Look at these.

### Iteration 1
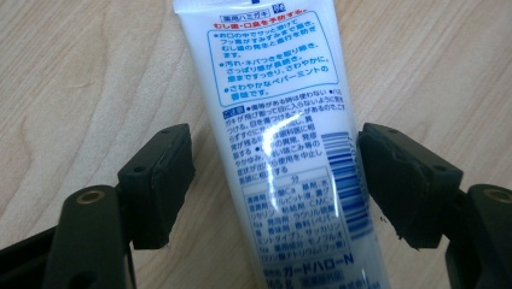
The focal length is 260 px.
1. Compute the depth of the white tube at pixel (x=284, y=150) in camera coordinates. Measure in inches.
The depth is 3.2 in.

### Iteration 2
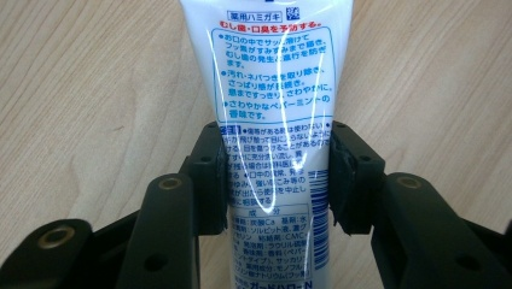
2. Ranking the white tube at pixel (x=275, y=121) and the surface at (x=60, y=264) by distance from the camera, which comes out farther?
The white tube at pixel (x=275, y=121) sits farther back.
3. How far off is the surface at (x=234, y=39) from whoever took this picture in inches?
3.2 in.
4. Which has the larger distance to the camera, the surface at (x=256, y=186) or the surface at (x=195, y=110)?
The surface at (x=195, y=110) sits farther back.
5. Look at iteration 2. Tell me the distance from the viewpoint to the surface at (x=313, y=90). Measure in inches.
Its depth is about 3.4 in.

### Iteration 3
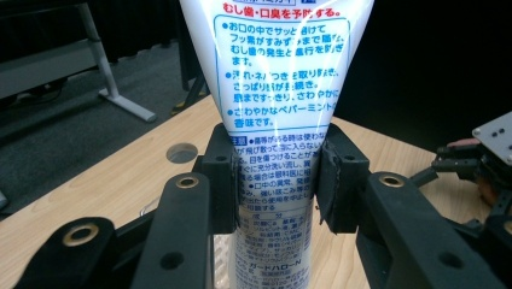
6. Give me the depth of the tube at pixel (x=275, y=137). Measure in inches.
Roughly 3.4 in from the viewpoint.
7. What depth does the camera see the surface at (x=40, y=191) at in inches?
Its depth is about 44.3 in.
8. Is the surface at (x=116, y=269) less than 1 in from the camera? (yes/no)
no

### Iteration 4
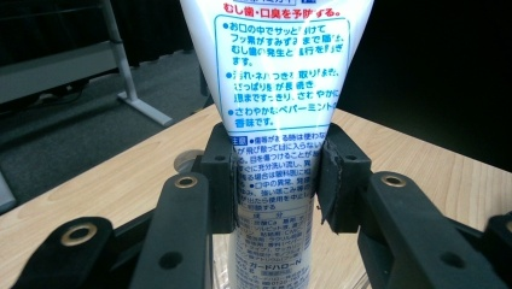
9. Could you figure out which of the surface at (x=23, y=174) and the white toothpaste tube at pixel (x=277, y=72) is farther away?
The surface at (x=23, y=174) sits farther back.
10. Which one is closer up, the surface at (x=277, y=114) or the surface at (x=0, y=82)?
Pretty sure it's the surface at (x=277, y=114).
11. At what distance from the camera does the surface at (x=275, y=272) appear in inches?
Maybe 4.1 in.
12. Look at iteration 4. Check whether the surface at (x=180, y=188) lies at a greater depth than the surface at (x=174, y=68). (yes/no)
no
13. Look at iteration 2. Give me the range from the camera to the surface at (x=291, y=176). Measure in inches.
3.5 in, roughly.
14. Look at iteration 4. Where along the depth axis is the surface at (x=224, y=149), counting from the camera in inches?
The depth is 3.4 in.
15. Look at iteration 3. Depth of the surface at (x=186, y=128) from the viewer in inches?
The surface at (x=186, y=128) sits about 18.6 in away.
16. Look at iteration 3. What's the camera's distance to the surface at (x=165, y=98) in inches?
Depth: 68.8 in.
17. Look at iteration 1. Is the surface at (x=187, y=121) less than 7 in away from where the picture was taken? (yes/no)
yes
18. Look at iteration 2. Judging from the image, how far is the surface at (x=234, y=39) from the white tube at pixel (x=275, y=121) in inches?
The distance is about 1.1 in.
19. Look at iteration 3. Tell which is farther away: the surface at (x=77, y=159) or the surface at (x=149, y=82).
I think the surface at (x=149, y=82).
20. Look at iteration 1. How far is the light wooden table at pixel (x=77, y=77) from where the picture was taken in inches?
Estimated at 4.2 in.
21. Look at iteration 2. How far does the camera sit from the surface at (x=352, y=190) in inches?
Around 3.1 in.
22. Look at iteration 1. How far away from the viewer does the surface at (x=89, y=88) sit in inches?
Estimated at 4.2 in.
